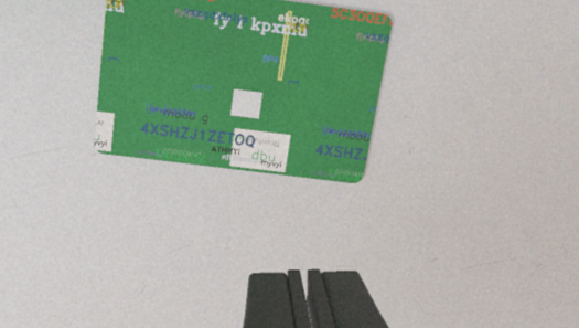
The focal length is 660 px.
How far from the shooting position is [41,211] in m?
0.208

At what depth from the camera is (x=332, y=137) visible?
0.210m

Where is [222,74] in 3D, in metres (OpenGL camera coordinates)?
(-0.021, 0.027, -0.201)

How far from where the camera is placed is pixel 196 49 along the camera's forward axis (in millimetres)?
198

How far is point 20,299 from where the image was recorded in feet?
0.707

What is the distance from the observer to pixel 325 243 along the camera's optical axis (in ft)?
0.726

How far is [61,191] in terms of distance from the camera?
207 mm

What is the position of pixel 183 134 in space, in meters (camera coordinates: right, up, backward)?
(-0.033, 0.009, -0.205)

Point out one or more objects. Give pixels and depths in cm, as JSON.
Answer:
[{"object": "card", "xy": [238, 81], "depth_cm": 20.2}]

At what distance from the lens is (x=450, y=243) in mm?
226

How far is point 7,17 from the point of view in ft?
0.623
